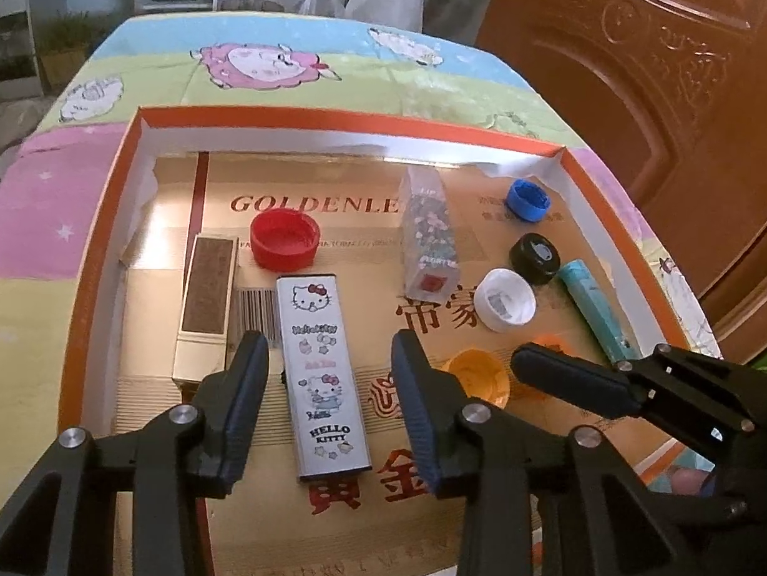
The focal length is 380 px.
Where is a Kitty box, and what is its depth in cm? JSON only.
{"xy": [321, 367], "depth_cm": 12.9}
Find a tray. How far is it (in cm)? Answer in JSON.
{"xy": [100, 280], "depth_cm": 12.9}
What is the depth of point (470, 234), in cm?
20.7
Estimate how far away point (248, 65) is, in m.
0.307
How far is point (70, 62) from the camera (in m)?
1.218
